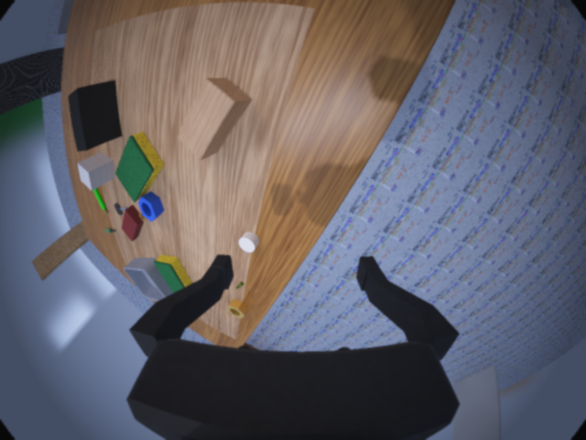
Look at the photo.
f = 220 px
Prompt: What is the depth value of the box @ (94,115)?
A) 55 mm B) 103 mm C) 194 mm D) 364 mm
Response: C) 194 mm

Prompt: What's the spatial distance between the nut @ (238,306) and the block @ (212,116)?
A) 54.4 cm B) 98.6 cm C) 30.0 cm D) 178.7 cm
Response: C) 30.0 cm

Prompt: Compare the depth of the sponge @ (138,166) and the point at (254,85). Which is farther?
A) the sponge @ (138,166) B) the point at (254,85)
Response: A) the sponge @ (138,166)

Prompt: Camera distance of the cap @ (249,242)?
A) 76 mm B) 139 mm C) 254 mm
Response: C) 254 mm

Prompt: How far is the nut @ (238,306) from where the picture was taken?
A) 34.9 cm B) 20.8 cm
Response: A) 34.9 cm

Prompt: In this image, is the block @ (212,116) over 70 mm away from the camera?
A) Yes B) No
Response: A) Yes

